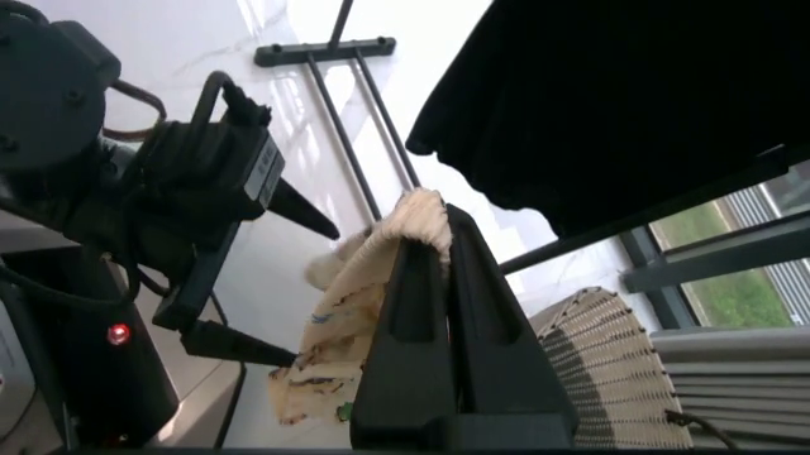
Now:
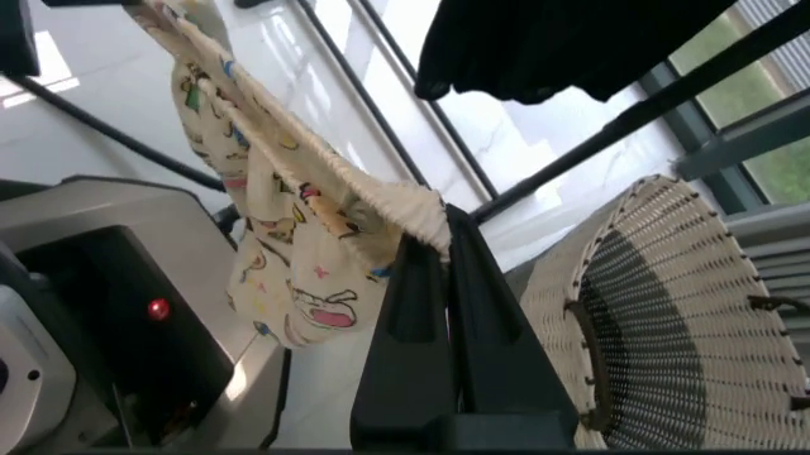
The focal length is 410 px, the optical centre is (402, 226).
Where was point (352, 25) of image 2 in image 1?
[352, 99]
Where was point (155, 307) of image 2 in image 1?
[115, 331]
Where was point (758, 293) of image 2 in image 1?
[673, 409]
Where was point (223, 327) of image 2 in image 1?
[178, 363]
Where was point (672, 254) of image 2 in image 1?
[606, 360]
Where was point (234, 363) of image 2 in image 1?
[180, 399]
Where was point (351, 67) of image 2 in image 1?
[347, 136]
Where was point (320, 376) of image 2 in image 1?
[258, 427]
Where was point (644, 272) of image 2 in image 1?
[581, 372]
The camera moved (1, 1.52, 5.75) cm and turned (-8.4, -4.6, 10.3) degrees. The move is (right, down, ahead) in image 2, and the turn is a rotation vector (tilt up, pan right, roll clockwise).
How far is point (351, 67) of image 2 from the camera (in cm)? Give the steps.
In image 1: (347, 136)
Lens distortion: small
Corrected for the turn = (347, 136) rotated by (8.4, 4.6, -10.3) degrees = (357, 81)
Disparity in y = 81 - 67 = 14 px
Pixels from centre = 81 - 226 = -145 px
Depth = (focal length × move down - pixels from centre × move ahead) / disparity = (410 × 1.52 - (-145) × 5.75) / 14 = (623.2 - (-833.75)) / 14 = 1456.95 / 14 = 104.1 cm
